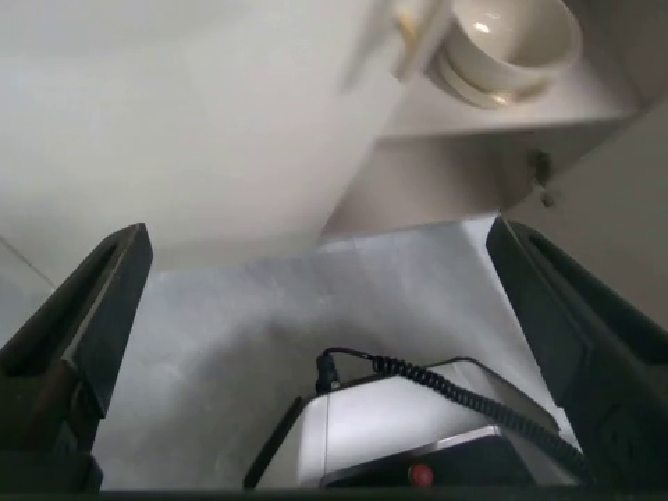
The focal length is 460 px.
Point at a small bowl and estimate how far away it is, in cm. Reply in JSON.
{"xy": [514, 46], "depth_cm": 49.5}
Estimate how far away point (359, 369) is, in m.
0.61
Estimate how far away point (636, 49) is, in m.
0.52
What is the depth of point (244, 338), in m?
0.74
